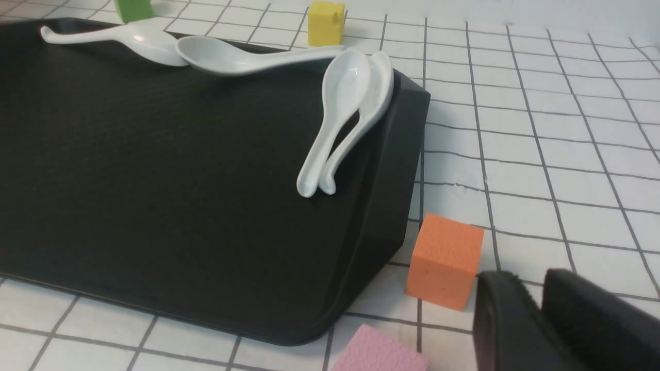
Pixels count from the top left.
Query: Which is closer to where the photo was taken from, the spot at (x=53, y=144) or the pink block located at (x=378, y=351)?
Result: The pink block located at (x=378, y=351)
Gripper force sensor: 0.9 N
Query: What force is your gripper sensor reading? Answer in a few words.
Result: 0.9 N
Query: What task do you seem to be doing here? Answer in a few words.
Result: Possibly picking up or sorting objects
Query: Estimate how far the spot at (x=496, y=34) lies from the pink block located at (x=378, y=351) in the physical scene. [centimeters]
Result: Roughly 42.5 centimeters
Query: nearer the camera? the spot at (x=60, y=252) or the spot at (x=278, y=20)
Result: The spot at (x=60, y=252)
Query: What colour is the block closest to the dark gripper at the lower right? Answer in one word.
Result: Orange
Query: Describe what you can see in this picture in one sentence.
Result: Four white spoons rest on a large black tray-like object, with several coloured blocks around it on a white surface marked with a dark grid, and part of a dark gripper shows at the lower right.
